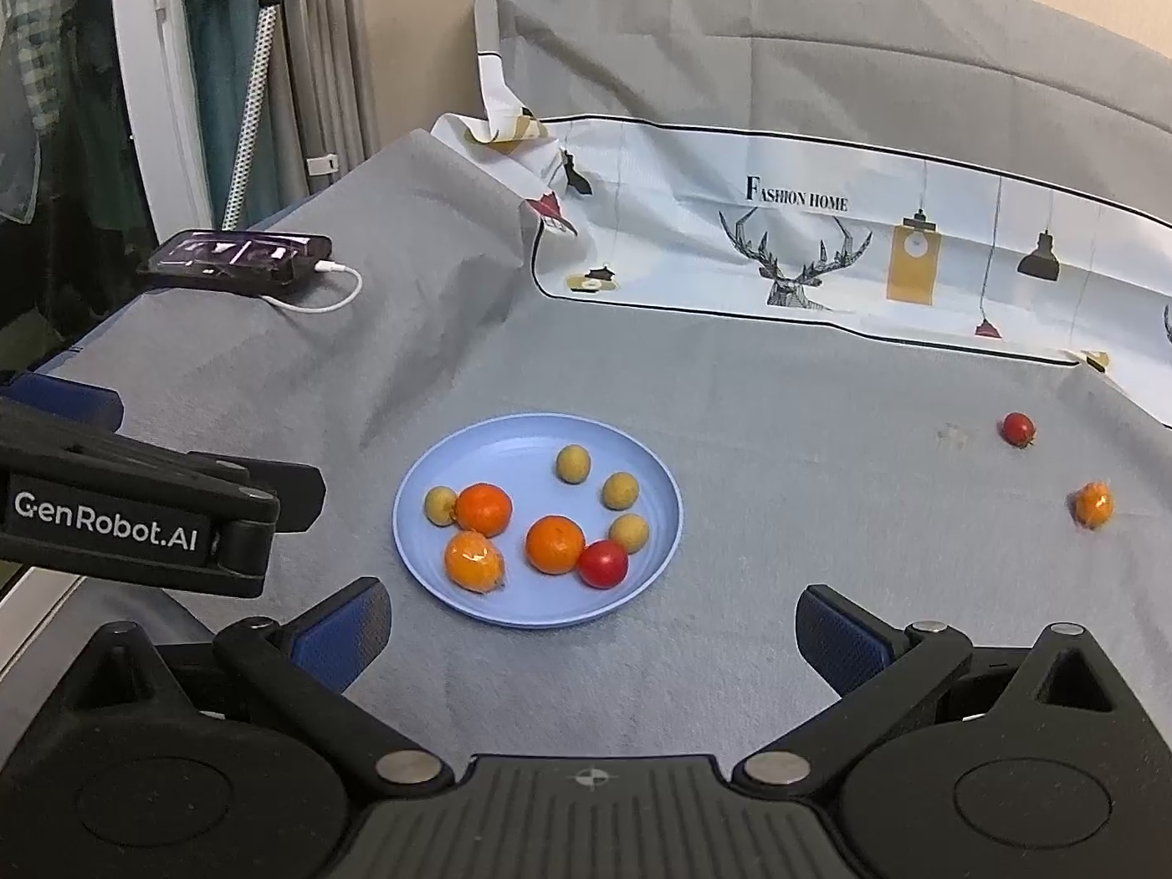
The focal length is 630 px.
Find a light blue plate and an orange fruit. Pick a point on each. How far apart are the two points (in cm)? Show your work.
Light blue plate: pixel (514, 453), depth ≈ 48.6 cm
Orange fruit: pixel (555, 540), depth ≈ 39.2 cm
Gap in the image plane ≈ 6.5 cm
Depth gap = 48.6 - 39.2 = 9.4 cm
Total distance = √(gap in the image plane² + depth gap²) = √(6.5² + 9.4²) = 11.4 cm
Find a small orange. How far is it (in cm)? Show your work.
Position in the image: (472, 559)
Edge pixels: (444, 562), (504, 562)
Size in the image = 504 - 444 = 60 px
Real size ≈ 3.8 cm
Distance = focal length × real size / size in the image = 630 × 3.8 / 60 = 39.9 cm
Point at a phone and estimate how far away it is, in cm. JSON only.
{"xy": [253, 264], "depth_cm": 40.1}
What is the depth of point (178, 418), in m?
0.320
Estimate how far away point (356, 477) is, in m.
0.434
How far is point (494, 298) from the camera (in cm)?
61.2
